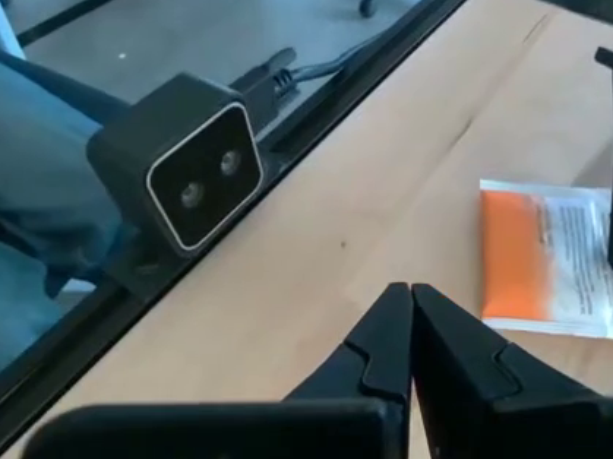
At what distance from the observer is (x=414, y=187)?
197 mm

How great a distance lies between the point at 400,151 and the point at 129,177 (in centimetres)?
11.5

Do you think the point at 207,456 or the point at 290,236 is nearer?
the point at 207,456

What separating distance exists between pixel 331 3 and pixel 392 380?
1878mm

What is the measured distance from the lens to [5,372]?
0.165 meters

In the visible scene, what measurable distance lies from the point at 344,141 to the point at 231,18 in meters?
1.664

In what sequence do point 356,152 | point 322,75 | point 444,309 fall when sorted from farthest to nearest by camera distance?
point 322,75, point 356,152, point 444,309

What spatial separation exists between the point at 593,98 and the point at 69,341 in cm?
25.3

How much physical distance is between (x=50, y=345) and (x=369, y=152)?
139 millimetres

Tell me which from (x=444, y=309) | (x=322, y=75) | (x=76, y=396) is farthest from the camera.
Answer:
(x=322, y=75)

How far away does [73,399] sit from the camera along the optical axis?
159mm

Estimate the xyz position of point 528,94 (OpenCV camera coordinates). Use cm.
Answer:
(11.3, -6.9, 22.6)

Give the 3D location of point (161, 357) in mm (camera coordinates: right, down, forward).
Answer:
(-47, 42, 164)

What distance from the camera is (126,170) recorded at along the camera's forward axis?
5.64 inches

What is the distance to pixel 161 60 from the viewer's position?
1578 mm

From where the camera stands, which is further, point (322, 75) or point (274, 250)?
point (322, 75)

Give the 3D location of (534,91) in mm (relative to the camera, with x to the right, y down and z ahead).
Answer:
(117, -71, 228)

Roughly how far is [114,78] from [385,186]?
154.0cm

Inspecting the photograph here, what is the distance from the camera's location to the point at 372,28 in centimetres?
163.6

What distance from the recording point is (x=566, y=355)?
15.4 centimetres

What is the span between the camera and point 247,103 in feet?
0.578

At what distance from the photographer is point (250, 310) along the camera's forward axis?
17.1 centimetres

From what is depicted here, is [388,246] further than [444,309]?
Yes
